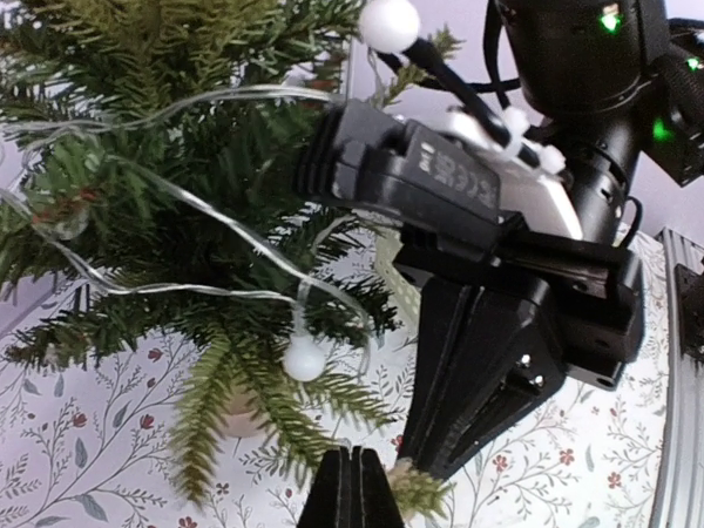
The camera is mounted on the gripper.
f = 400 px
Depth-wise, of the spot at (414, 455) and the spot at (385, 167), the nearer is the spot at (385, 167).
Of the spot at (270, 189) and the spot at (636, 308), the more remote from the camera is the spot at (270, 189).
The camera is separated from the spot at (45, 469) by 263 millimetres.
